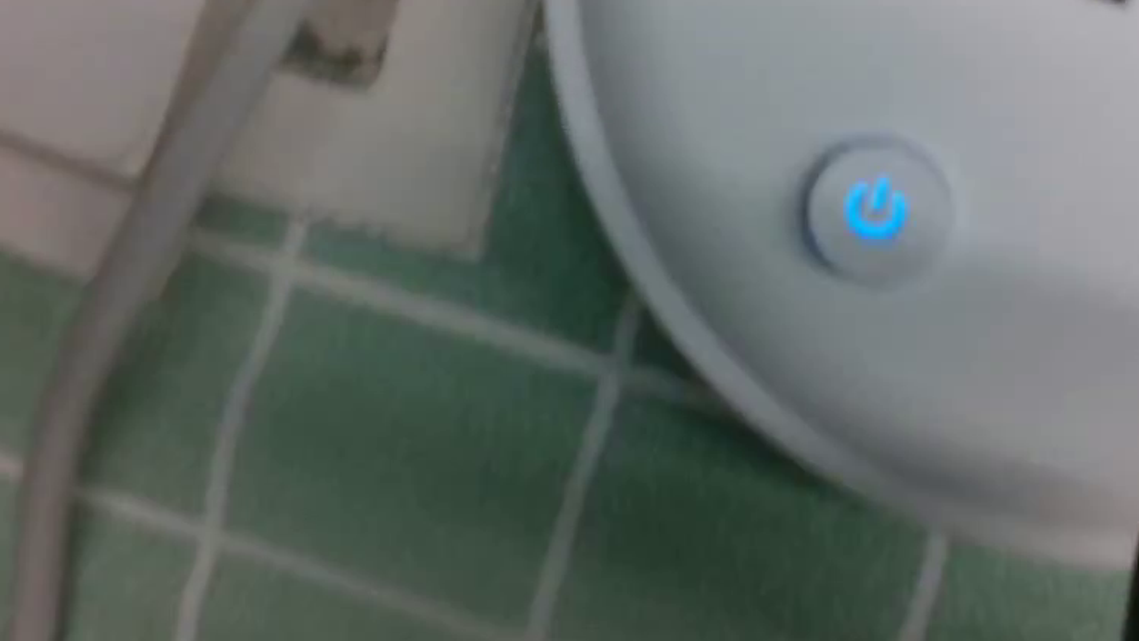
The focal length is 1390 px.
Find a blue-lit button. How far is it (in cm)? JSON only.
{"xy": [876, 198], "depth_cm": 15.2}
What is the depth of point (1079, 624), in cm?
18.5
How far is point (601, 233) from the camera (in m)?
0.19
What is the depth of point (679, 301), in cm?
15.9
